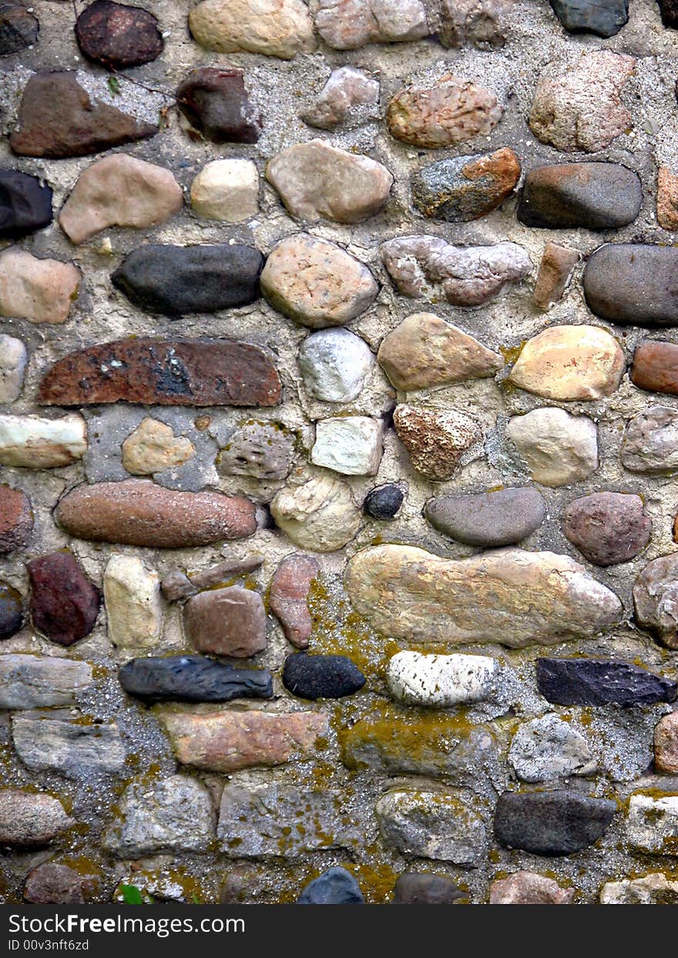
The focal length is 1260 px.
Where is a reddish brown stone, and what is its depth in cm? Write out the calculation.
Pixel: (164, 374)
Edge pixels: (43, 378), (276, 374)
Apparent size = sqrt((276 - 43)^2 + (378 - 374)^2) = 233 px
Actual size: about 28.3 cm
Depth = focal length * actual size / apparent size = 1260 * 28.3 / 233 = 153.0 cm
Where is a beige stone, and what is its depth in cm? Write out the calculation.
Pixel: (119, 196)
Edge pixels: (60, 213), (176, 182)
Apparent size = sqrt((176 - 60)^2 + (213 - 182)^2) = 120 px
Actual size: about 14.4 cm
Depth = focal length * actual size / apparent size = 1260 * 14.4 / 120 = 151.2 cm
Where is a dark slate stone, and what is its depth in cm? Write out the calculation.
Pixel: (192, 680)
Edge pixels: (118, 677), (271, 684)
Apparent size = sqrt((271 - 118)^2 + (684 - 677)^2) = 153 px
Actual size: about 18.7 cm
Depth = focal length * actual size / apparent size = 1260 * 18.7 / 153 = 154.0 cm
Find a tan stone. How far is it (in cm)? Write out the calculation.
Pixel: (243, 737)
Edge pixels: (172, 741), (323, 734)
Apparent size = sqrt((323 - 172)^2 + (741 - 734)^2) = 151 px
Actual size: about 18.4 cm
Depth = focal length * actual size / apparent size = 1260 * 18.4 / 151 = 153.5 cm
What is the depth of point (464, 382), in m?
1.53
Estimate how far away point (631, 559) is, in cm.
152.6
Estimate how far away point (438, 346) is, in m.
1.52
